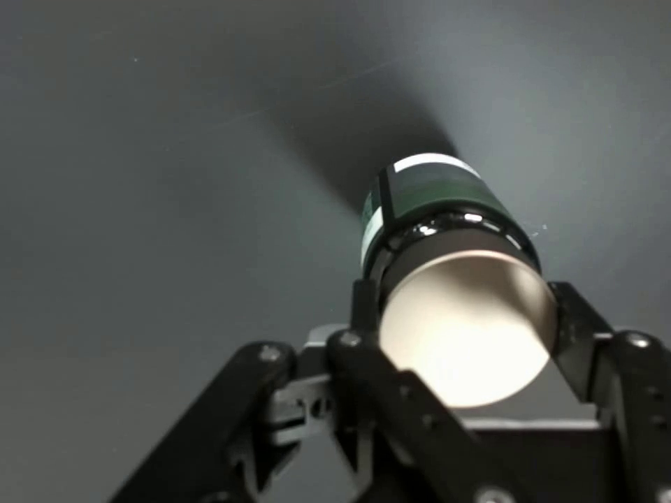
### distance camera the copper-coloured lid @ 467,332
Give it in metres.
approximately 0.154 metres

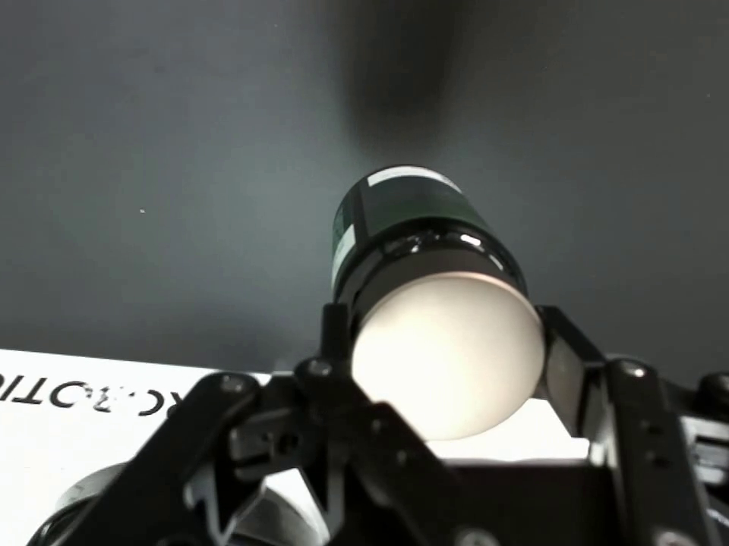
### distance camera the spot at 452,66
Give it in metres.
approximately 0.336 metres

